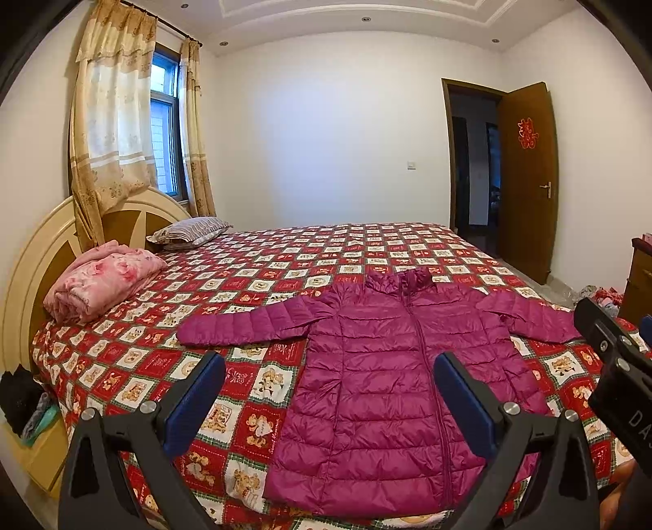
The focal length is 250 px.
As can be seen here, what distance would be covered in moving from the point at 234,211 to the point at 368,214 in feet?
4.589

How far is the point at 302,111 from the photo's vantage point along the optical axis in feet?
6.802

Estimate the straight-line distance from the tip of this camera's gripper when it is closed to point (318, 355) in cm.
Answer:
32.9

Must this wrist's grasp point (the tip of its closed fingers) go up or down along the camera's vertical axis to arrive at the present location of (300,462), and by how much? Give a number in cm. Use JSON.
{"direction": "down", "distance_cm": 19.5}

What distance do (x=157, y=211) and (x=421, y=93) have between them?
2.623m

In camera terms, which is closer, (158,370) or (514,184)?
(158,370)

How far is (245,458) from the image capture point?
26.9cm

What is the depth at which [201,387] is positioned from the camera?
0.085m

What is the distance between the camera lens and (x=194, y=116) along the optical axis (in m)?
1.595

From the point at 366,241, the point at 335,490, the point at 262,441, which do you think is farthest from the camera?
the point at 366,241

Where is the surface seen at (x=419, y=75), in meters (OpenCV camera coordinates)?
(0.923, -2.121, 1.826)

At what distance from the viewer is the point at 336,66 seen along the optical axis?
1854 millimetres

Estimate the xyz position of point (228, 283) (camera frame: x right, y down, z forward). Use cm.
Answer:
(-35.7, 0.5, 84.8)

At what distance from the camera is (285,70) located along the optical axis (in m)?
1.879

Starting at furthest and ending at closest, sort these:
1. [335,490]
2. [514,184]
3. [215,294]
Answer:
[514,184] → [215,294] → [335,490]

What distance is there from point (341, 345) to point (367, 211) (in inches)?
85.47

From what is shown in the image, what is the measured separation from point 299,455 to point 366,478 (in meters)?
0.091

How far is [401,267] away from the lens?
0.868 m

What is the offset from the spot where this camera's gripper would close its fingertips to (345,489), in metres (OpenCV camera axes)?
(0.019, 0.208, 0.092)

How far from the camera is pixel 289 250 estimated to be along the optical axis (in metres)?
1.165

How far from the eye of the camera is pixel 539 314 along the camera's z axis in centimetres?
42.9

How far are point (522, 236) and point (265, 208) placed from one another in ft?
9.050

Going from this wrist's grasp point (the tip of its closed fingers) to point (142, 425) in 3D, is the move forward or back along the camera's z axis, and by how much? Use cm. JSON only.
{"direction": "back", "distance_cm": 7.6}

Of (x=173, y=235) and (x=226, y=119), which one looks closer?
(x=173, y=235)

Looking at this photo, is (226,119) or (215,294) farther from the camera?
(226,119)

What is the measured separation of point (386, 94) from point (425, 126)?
0.508 metres

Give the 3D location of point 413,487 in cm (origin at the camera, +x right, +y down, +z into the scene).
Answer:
(9.7, 23.8, 20.8)
